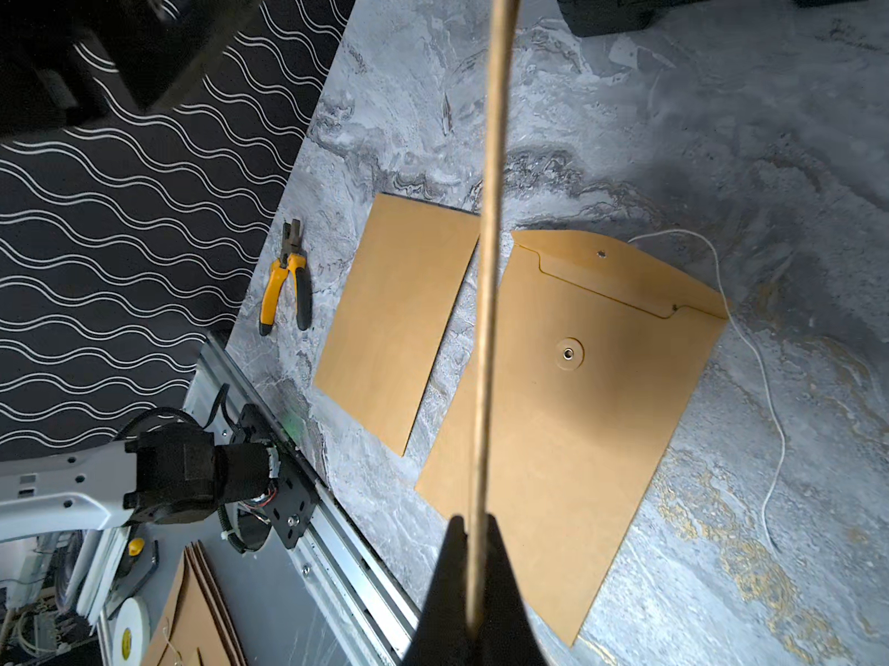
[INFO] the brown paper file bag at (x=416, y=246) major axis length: 23.7 cm
